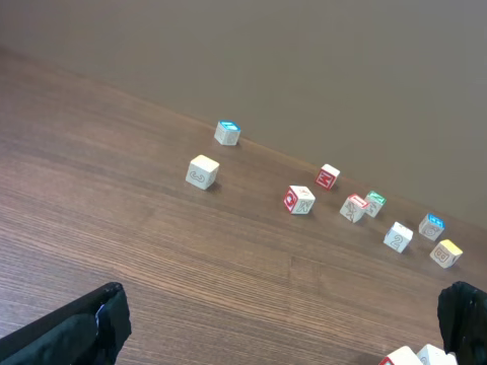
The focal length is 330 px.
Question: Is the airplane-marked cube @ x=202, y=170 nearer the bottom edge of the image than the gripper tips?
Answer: no

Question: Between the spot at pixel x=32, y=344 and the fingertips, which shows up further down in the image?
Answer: the spot at pixel x=32, y=344

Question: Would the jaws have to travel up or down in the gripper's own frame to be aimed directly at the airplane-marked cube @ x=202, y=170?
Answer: down

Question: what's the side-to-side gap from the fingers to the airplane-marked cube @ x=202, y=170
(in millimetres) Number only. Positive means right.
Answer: -112

